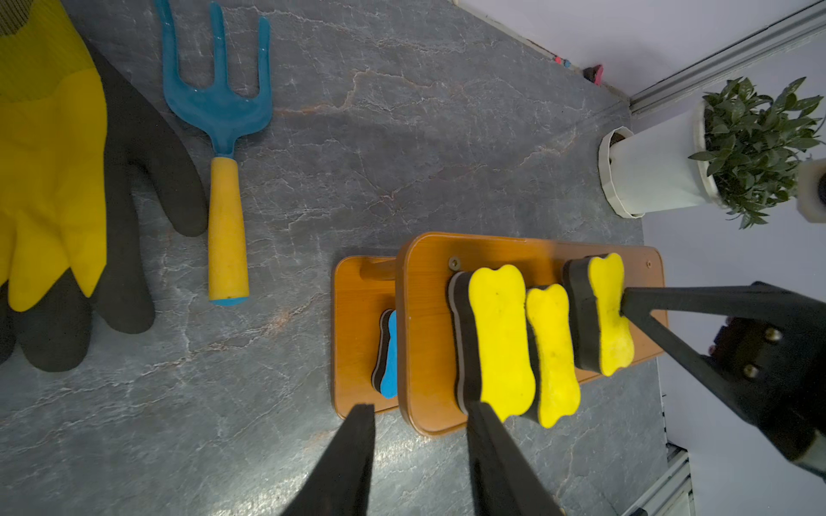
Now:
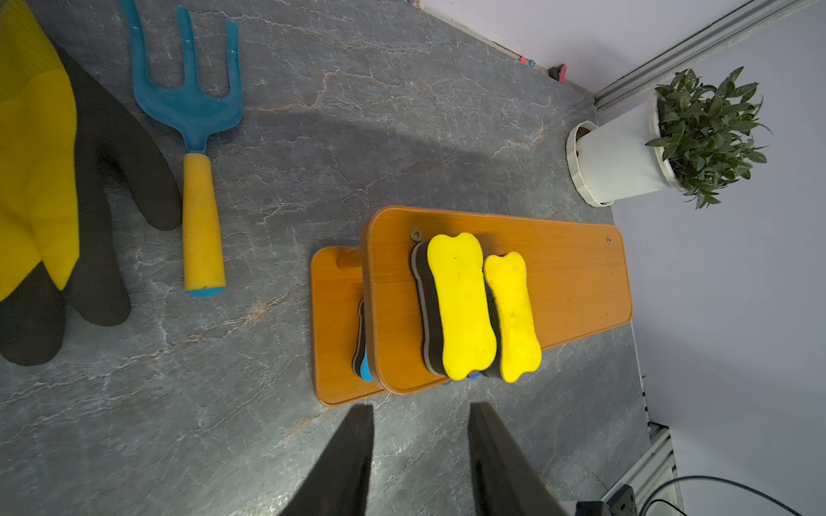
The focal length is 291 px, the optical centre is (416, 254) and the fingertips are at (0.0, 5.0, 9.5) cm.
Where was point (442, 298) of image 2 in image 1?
[482, 338]
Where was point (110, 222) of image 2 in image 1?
[137, 226]
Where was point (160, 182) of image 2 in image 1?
[187, 185]
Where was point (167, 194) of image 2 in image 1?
[193, 198]
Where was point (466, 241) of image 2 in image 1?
[508, 274]
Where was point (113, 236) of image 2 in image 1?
[139, 241]
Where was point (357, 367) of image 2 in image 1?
[377, 382]
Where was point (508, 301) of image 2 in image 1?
[549, 339]
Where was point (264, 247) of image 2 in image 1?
[288, 254]
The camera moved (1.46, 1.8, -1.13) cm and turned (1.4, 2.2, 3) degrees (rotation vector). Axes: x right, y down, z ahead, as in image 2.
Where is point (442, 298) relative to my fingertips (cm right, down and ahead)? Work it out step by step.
Same point in image 1: (482, 338)
Lens distortion: small
Without the rotation = (482, 338) rotated by (-1.4, -2.2, -3) degrees = (475, 342)
Parallax in y = 342 − 298 = 44 px
Pixels from centre = 342 − 254 = 88 px
Depth = (focal length × move down − pixels from centre × move ahead) ÷ parallax = (291 × 1.8 − 88 × (-1.13)) ÷ 44 = (523.8 − (-99.44)) ÷ 44 = 623.24 ÷ 44 = 14.2 cm
Right of the camera ≈ 1.3 cm
Down from the camera ≈ 2.0 cm
From the fingertips = (right, down, depth) − fingertips = (1.3, 2.0, 14.2) − (0.0, 5.0, 9.5) = (1.3, -3.0, 4.7) cm
If I closed now, would that point be between the fingertips? no
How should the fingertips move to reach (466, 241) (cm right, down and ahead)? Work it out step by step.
Same point in image 1: (508, 274)
Lens distortion: small
Without the rotation = (508, 274) rotated by (-1.4, -2.2, -3) degrees = (497, 276)
Parallax in y = 276 − 241 = 35 px
Pixels from centre = 276 − 254 = 22 px
Depth = (focal length × move down − pixels from centre × move ahead) ÷ parallax = (291 × 1.8 − 22 × (-1.13)) ÷ 35 = (523.8 − (-24.86)) ÷ 35 = 548.66 ÷ 35 = 15.7 cm
Right of the camera = (x − centre x) × depth ÷ focal length = (466 − 416) × 15.7 ÷ 291 = 2.7 cm
Down from the camera = (y − centre y) × depth ÷ focal length = (241 − 254) × 15.7 ÷ 291 = -0.7 cm
From the fingertips = (right, down, depth) − fingertips = (2.7, -0.7, 15.7) − (0.0, 5.0, 9.5) = (2.7, -5.7, 6.2) cm
If I closed now, would that point be between the fingertips? no
